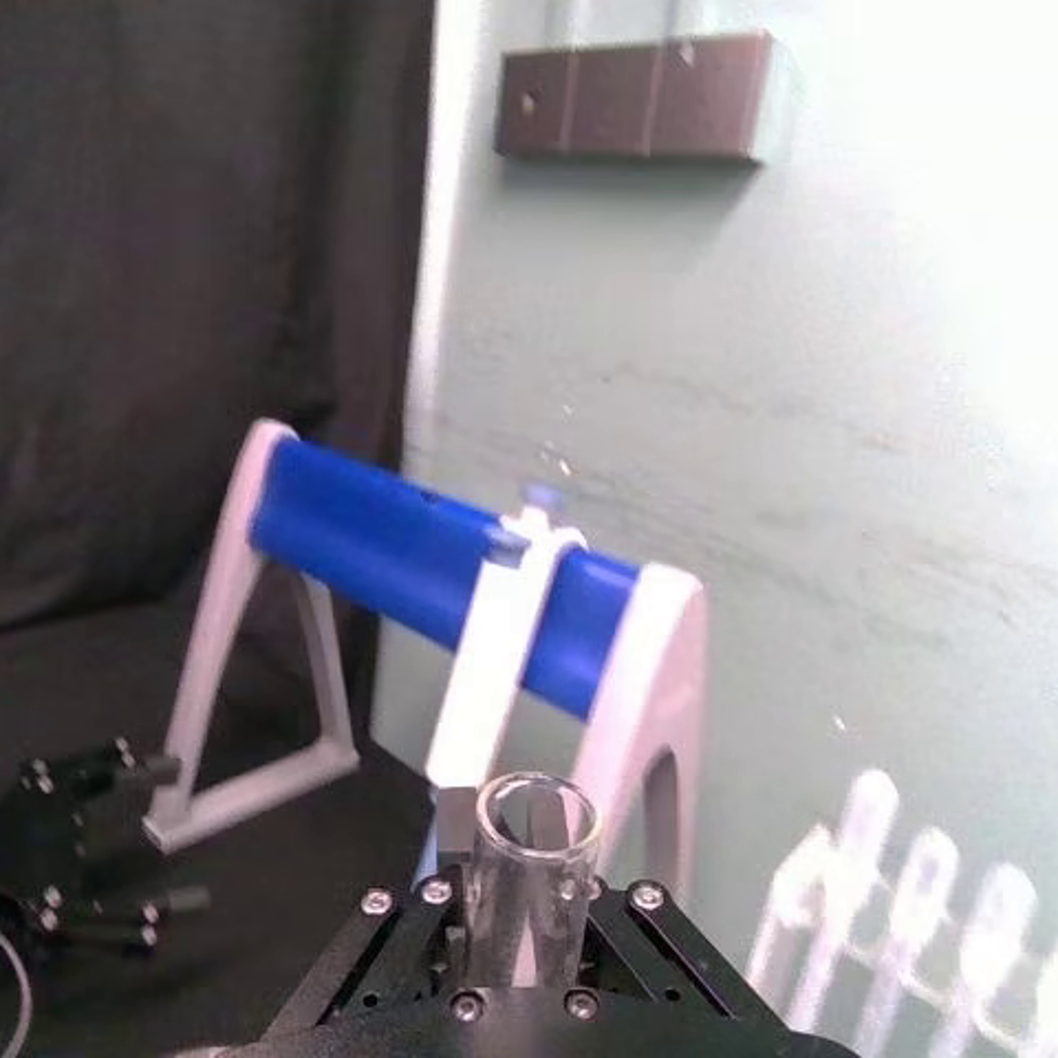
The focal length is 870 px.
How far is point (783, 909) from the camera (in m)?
0.31
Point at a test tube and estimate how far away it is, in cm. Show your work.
Position in the image: (538, 827)
Opposite edges: (471, 874), (589, 888)
Size in the image = √((589 - 471)² + (888 - 874)²) = 119 px
Physical size ≈ 1.7 cm
Distance = focal length × physical size / size in the image = 870 × 1.7 / 119 = 12.4 cm
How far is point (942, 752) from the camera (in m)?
0.67
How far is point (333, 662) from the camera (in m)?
0.63
